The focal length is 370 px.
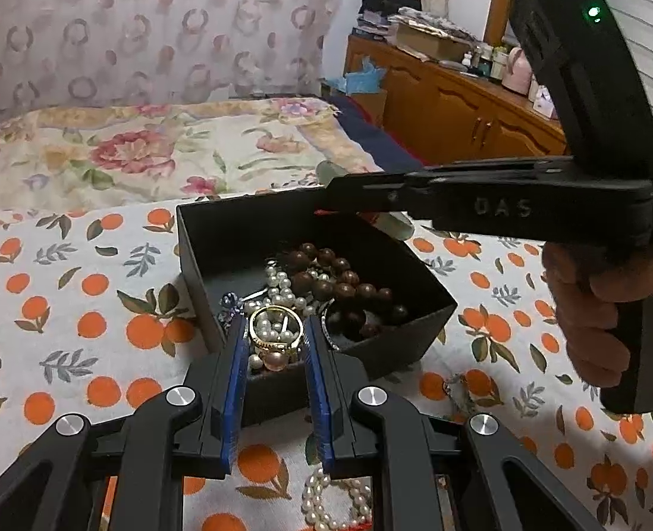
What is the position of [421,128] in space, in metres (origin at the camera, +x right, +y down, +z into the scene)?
(0.494, -0.672, 1.712)

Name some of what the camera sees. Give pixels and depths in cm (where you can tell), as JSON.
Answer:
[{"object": "floral quilt", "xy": [159, 152], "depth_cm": 92.8}, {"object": "black box", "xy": [315, 236], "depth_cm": 27.7}, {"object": "gold ring", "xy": [275, 328]}, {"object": "wooden dresser", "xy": [456, 105], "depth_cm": 149.4}]

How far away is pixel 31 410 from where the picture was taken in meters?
0.143

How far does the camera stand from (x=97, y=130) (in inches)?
38.08

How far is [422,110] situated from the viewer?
5.498ft

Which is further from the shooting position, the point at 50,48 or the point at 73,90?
the point at 73,90

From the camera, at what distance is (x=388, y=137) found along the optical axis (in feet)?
4.097

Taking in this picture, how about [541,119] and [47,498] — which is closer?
[47,498]

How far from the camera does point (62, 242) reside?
0.240 m

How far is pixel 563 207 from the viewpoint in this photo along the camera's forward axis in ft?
0.301

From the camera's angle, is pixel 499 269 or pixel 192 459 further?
pixel 499 269

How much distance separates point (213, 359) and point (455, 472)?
71 mm

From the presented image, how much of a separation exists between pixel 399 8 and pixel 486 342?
1.951 meters

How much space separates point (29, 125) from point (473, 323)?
1.311 metres

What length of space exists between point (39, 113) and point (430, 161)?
1722 mm

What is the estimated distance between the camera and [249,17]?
164.2 centimetres

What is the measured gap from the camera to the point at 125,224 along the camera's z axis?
272mm

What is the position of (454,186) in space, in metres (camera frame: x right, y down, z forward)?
(0.040, -0.023, 0.106)
